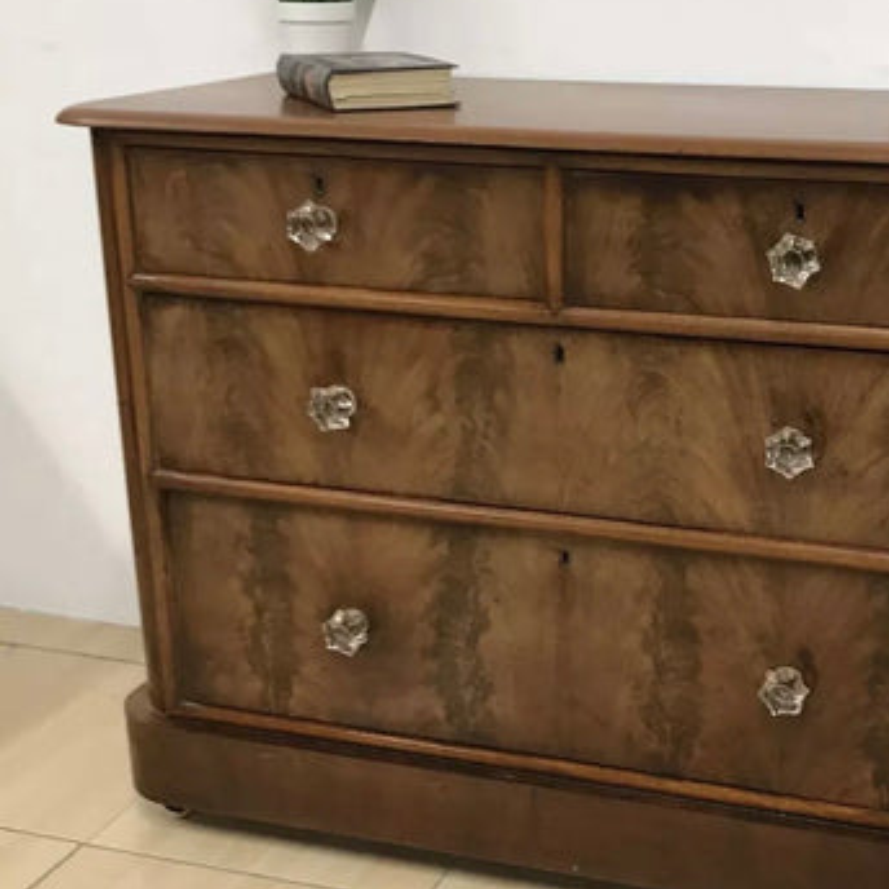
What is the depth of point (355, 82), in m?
1.83
